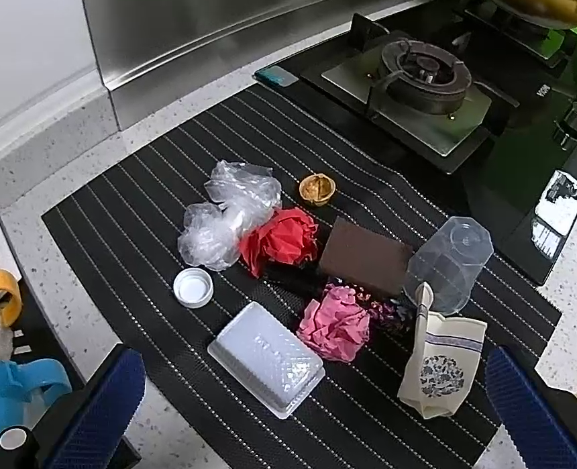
the spot at pixel (319, 445) to the pink paper ball at (335, 330) straight line	3 in.
the white plastic box at (264, 368) depth estimate	10 in.
viewer distance to the white bottle cap at (193, 286)	13 in.
sensor-to-pink paper ball at (335, 330) distance	12 in.
farther of the red paper ball at (282, 241) and the spot at pixel (188, 132)	The spot at pixel (188, 132).
